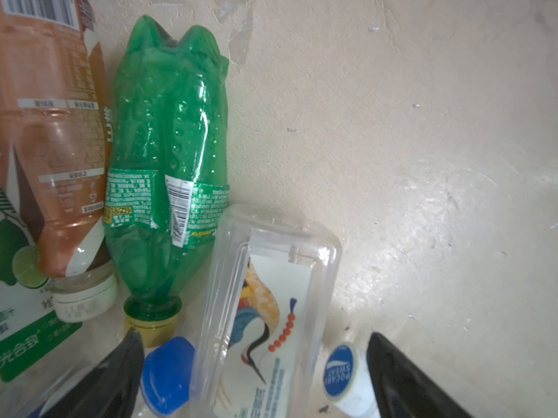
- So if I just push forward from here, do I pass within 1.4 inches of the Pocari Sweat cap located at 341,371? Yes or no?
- no
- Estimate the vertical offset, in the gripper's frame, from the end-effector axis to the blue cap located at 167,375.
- 1.6 inches down
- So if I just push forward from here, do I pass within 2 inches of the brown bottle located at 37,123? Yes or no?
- no
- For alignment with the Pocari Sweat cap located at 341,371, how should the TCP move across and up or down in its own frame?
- 1.9 inches to the right / 1.8 inches down
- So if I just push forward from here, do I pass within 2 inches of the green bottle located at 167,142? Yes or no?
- no
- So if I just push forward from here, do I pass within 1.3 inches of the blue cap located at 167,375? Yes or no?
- no
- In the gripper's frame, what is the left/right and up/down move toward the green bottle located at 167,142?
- 1.6 inches to the left / 2.3 inches up
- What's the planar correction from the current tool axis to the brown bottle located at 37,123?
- 3.8 inches to the left / 2.7 inches up
